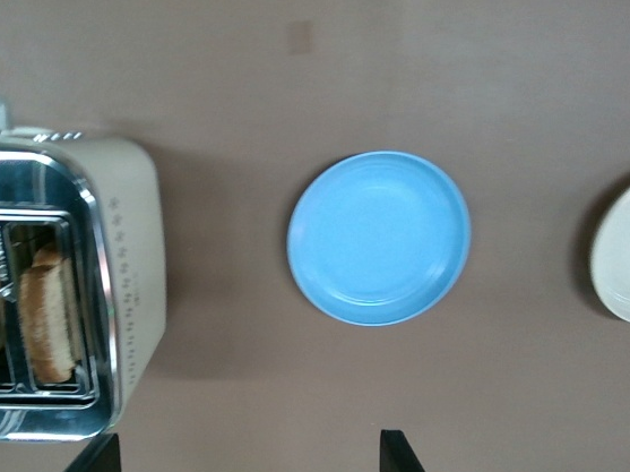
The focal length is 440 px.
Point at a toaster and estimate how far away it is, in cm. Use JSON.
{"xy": [75, 192], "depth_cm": 30.3}
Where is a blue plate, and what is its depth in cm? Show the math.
Location: (379, 236)
Opposite edges: (287, 238), (469, 238)
Size in pixels = 469 - 287 = 182 px
Actual size ~ 20.3 cm
Distance from the camera = focal length * actual size / size in pixels = 440 * 20.3 / 182 = 49.1 cm
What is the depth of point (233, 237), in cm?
50.3
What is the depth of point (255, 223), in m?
0.50
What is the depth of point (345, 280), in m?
0.52
